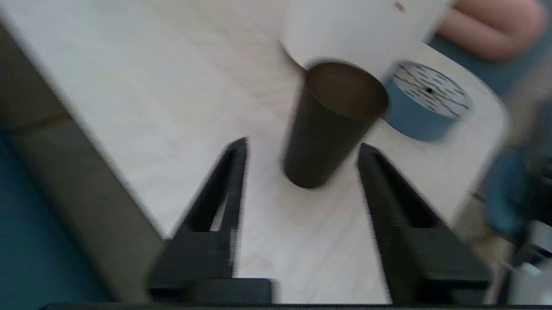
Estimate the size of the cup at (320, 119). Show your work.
Physical span ≈ 12.8 cm
Edges: (283, 166), (362, 70)
Span in the image = sqrt((362 - 283)^2 + (166 - 70)^2) = 124 px
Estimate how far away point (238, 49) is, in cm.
48.6
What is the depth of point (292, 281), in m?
0.246
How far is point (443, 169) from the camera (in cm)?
38.3
